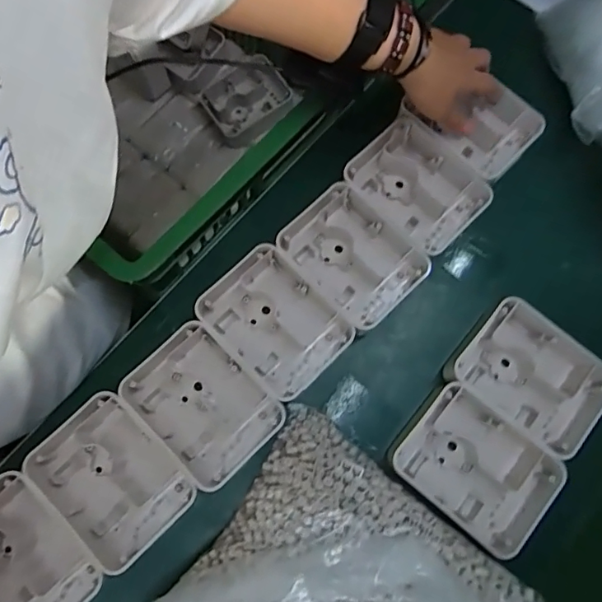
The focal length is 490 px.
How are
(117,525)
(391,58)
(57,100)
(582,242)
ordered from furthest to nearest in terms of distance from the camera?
1. (582,242)
2. (117,525)
3. (391,58)
4. (57,100)

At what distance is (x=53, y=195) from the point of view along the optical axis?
0.283 m

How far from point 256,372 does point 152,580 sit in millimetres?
204

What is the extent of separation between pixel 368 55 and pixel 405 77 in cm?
4.2

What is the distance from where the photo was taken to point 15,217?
216mm

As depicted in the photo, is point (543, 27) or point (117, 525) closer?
point (117, 525)

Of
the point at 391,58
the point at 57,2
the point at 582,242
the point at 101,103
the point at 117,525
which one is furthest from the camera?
the point at 582,242

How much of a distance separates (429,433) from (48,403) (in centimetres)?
34.7

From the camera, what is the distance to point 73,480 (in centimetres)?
44.1

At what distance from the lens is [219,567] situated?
14.70 inches

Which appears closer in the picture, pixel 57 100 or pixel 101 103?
pixel 57 100

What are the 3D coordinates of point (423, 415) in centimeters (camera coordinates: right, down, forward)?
(11.3, 10.6, 45.1)

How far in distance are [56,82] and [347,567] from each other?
1.135 feet

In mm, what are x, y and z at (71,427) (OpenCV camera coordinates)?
(-202, 111, 430)

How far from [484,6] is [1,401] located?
0.657 m

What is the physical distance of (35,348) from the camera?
1.222ft

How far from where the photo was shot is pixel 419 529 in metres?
0.380

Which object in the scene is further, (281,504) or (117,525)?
(117,525)

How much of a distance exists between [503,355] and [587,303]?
141mm

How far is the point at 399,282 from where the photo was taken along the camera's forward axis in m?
0.501

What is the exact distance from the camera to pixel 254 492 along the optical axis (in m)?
0.415

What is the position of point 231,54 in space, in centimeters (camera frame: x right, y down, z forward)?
(-11.8, -41.2, 82.8)

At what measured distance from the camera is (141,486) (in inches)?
17.44
